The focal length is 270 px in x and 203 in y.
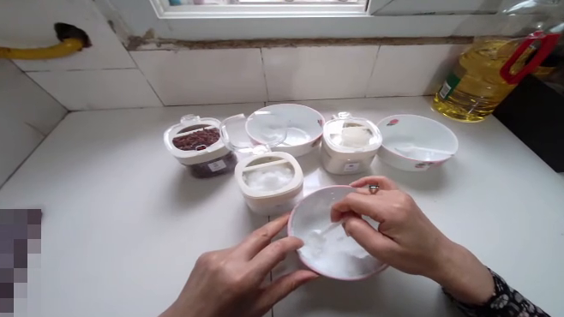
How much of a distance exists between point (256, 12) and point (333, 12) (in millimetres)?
124

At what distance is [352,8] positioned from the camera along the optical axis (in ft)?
1.30

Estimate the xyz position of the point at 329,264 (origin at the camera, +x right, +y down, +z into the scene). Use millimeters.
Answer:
(51, 142, 294)

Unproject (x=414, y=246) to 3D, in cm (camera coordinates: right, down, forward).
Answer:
(10.8, 9.4, 22.3)

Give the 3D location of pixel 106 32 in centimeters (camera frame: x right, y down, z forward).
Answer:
(-25.0, -24.0, 38.8)

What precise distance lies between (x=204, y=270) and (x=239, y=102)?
0.38 m

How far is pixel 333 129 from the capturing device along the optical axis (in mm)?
354

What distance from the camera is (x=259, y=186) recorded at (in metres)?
0.32

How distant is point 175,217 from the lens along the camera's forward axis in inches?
15.38

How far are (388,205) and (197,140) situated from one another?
24.9 centimetres

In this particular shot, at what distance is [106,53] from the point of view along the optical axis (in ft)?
1.38

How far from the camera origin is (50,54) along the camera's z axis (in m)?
0.41

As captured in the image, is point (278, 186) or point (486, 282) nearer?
point (486, 282)

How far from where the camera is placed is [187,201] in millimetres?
395

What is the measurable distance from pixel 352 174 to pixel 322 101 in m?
0.22

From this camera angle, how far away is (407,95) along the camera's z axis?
1.718 ft

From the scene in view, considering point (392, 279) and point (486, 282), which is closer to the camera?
point (486, 282)

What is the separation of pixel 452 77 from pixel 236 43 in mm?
384

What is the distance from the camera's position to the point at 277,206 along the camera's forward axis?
1.097 feet

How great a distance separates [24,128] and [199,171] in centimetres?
32.0
